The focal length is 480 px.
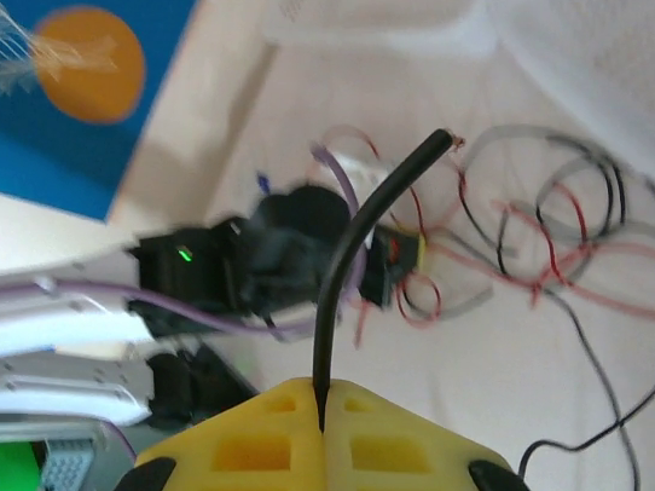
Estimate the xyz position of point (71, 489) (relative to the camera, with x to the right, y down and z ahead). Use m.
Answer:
(-0.461, 0.439, 0.847)

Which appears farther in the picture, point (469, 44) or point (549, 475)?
point (469, 44)

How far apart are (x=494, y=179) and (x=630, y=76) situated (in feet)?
0.462

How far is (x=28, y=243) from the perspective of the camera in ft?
2.357

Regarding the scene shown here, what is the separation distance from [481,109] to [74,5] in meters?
0.573

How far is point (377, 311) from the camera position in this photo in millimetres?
535

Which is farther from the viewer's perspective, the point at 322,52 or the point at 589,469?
the point at 322,52

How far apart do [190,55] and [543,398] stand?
2.330 feet

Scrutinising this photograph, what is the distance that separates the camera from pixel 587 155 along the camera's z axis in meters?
0.425

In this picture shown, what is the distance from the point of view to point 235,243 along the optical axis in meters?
0.378

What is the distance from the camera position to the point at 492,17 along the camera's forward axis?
1.324ft

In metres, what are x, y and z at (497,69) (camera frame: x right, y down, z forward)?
(0.182, -0.188, 0.506)

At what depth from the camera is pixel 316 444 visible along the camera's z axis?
68 millimetres

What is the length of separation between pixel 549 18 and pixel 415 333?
1.039ft

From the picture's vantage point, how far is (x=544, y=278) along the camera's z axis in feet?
1.393

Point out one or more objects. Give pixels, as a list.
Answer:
- black cable (354, 226)

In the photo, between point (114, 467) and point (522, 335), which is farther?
point (114, 467)

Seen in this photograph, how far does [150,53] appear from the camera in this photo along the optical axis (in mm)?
734
